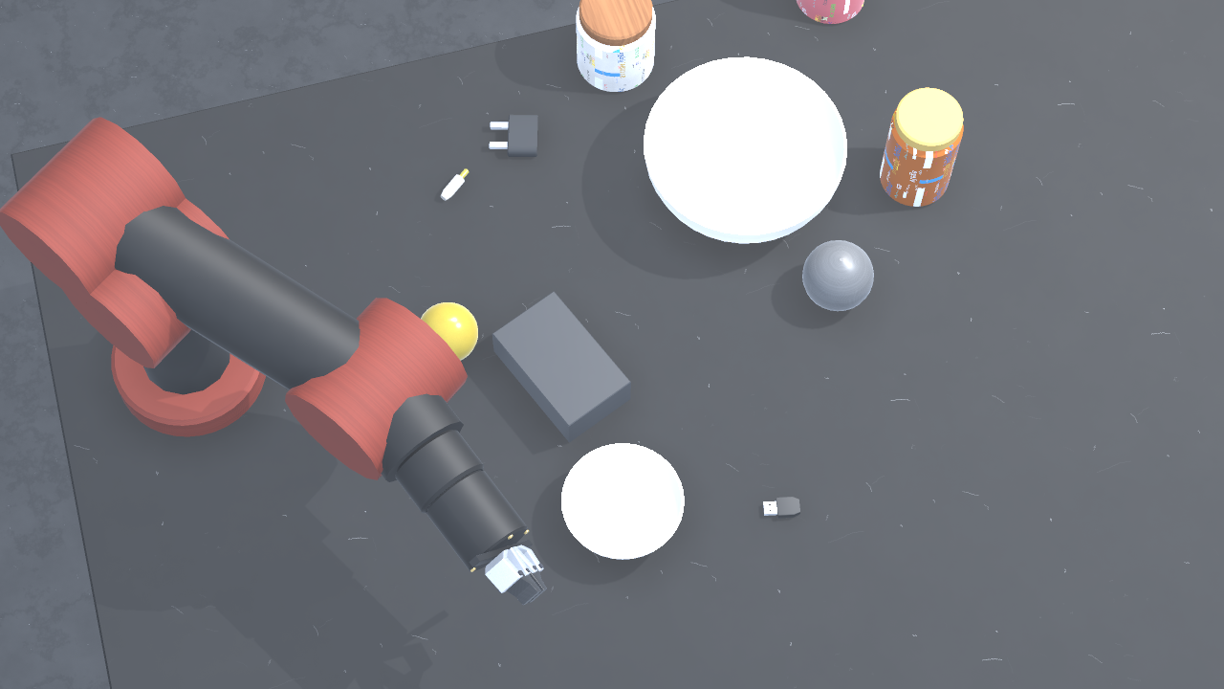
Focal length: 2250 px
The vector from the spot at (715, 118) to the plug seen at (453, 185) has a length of 0.3 meters.
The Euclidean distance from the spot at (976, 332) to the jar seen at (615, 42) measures 0.4 meters.
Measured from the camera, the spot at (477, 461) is 1.9 meters away.
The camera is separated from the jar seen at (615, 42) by 2.1 meters.
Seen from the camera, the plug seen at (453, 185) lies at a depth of 2.2 meters.
